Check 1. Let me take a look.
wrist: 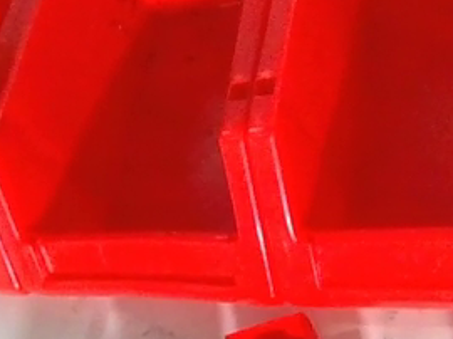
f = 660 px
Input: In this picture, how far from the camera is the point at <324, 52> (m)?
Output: Roughly 0.252 m.
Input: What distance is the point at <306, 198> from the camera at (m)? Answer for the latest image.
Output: Roughly 0.226 m.
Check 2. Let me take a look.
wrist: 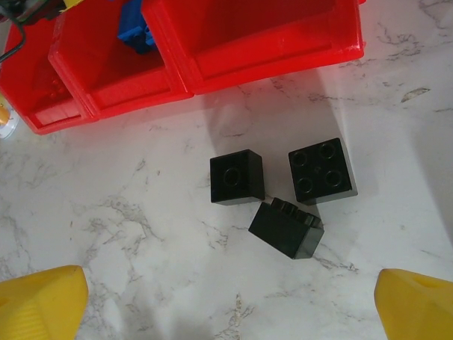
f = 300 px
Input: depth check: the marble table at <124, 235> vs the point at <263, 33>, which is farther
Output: The marble table at <124, 235>.
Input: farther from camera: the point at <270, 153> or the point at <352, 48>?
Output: The point at <270, 153>.
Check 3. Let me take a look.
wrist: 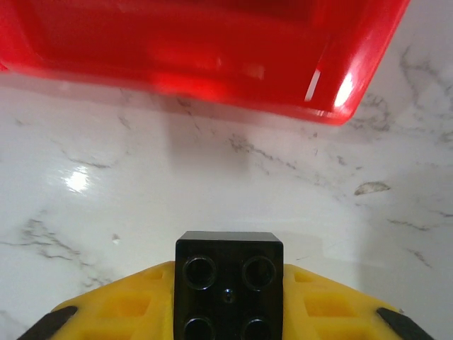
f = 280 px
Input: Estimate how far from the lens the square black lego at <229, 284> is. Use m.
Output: Roughly 0.075 m.
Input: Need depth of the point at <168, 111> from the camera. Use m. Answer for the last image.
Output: Roughly 0.123 m.
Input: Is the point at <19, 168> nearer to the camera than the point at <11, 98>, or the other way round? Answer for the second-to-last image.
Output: The point at <11, 98>.
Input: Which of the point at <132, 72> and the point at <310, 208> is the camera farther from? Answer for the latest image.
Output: The point at <310, 208>.
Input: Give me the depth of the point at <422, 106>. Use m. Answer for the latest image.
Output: Roughly 0.119 m.
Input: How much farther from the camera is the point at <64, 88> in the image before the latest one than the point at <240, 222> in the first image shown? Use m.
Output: 0.086 m.
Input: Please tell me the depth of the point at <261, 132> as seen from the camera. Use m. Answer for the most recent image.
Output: Roughly 0.120 m.
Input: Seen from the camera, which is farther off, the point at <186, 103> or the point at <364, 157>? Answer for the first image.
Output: The point at <186, 103>.
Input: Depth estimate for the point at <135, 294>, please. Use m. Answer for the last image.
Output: Roughly 0.071 m.
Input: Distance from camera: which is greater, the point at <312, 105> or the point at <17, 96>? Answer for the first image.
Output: The point at <17, 96>.
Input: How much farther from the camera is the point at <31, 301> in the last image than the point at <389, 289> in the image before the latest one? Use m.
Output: 0.031 m.
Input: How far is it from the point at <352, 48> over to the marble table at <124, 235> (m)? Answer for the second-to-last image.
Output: Roughly 0.236 m.
